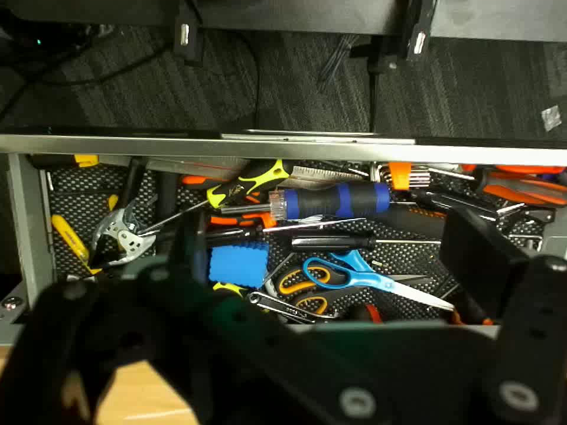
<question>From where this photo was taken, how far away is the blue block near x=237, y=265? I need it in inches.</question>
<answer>21.1in</answer>
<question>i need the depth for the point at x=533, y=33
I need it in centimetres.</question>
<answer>51.7cm</answer>
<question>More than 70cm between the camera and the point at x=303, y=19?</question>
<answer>no</answer>
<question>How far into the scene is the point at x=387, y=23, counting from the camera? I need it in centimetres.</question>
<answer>50.5cm</answer>
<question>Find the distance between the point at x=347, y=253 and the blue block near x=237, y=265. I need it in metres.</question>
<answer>0.143m</answer>
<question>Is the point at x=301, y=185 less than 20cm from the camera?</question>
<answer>no</answer>
